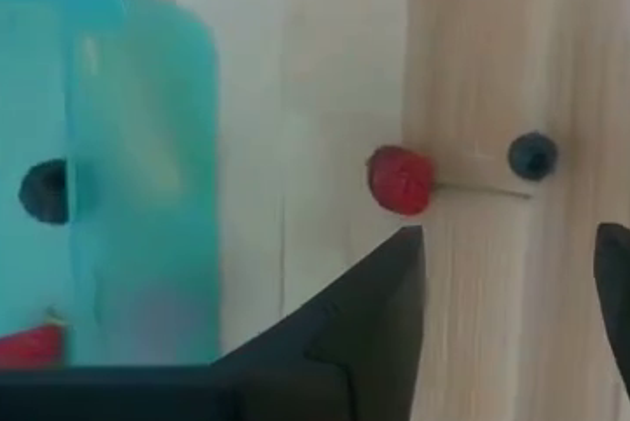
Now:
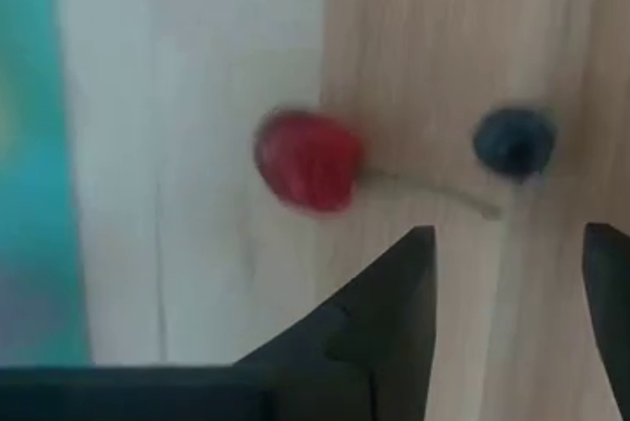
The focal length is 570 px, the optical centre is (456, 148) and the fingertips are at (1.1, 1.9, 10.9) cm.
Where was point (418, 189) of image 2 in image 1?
[469, 193]
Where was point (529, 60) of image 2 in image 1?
[537, 105]
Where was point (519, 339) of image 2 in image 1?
[544, 293]
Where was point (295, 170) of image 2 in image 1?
[394, 187]
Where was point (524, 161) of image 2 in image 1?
[540, 168]
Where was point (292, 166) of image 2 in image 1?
[392, 185]
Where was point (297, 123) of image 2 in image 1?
[391, 155]
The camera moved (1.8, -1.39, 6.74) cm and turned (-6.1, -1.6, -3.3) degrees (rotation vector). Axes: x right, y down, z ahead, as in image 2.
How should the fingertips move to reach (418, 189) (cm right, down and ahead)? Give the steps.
Match in image 1: (469, 193)
Lens distortion: small
Without the rotation = (469, 193) rotated by (6.1, 1.6, 3.3) degrees = (484, 133)
Parallax in x = 484 - 418 = 66 px
Pixels from centre = 484 - 456 = 28 px
Depth = (focal length · move right - pixels from centre · move ahead) / parallax = (570 · 1.8 - 28 · 6.74) / 66 = (1026 - 188.72) / 66 = 837.28 / 66 = 12.7 cm
Right of the camera = (x - centre x) · depth / focal length = (418 - 456) · 12.7 / 570 = -0.8 cm
Down from the camera = (y - centre y) · depth / focal length = (189 - 148) · 12.7 / 570 = 0.9 cm
Offset = (right, down, depth) - fingertips = (-0.8, 0.9, 12.7) - (1.1, 1.9, 10.9) = (-1.9, -1.0, 1.8) cm
Between the fingers? no
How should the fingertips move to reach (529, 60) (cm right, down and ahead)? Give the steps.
Match in image 1: (537, 105)
Lens distortion: small
Without the rotation = (537, 105) rotated by (6.1, 1.6, 3.3) degrees = (559, 48)
Parallax in x = 559 - 529 = 30 px
Pixels from centre = 559 - 456 = 103 px
Depth = (focal length · move right - pixels from centre · move ahead) / parallax = (570 · 1.8 - 103 · 6.74) / 30 = (1026 - 694.22) / 30 = 331.78 / 30 = 11.1 cm
Right of the camera = (x - centre x) · depth / focal length = (529 - 456) · 11.1 / 570 = 1.4 cm
Down from the camera = (y - centre y) · depth / focal length = (60 - 148) · 11.1 / 570 = -1.7 cm
Offset = (right, down, depth) - fingertips = (1.4, -1.7, 11.1) - (1.1, 1.9, 10.9) = (0.3, -3.6, 0.2) cm
Between the fingers? no
